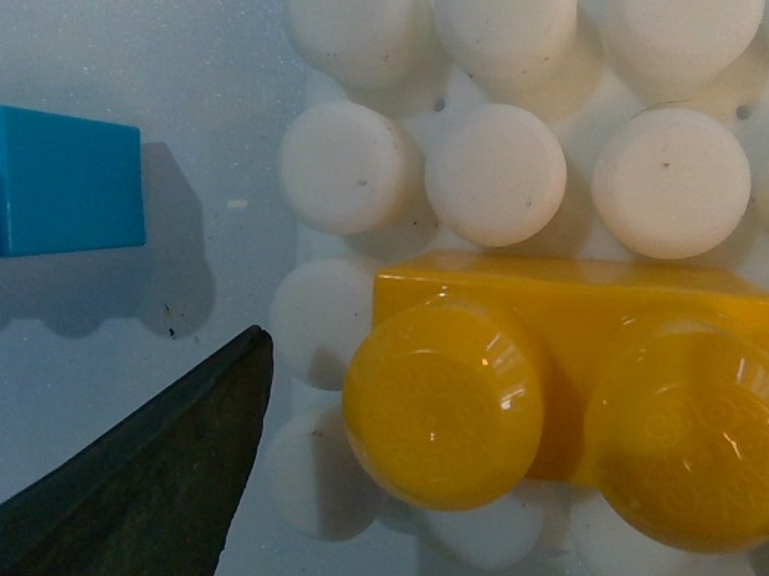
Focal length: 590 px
How far must I translate sideways so my jaws align with the yellow block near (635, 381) (m)?
Answer: 0.012 m to the right
